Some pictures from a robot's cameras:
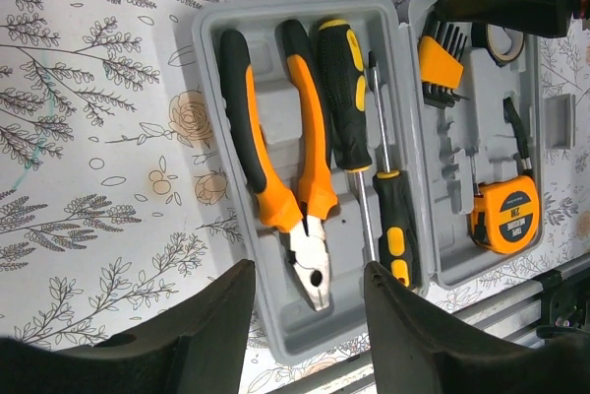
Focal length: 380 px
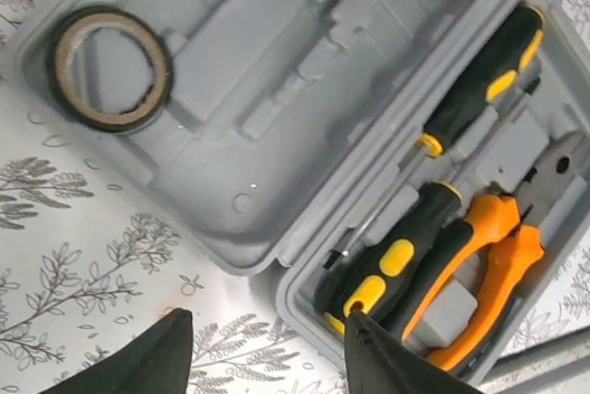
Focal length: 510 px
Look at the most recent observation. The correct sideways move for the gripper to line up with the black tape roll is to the left.
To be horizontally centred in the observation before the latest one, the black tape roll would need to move left.
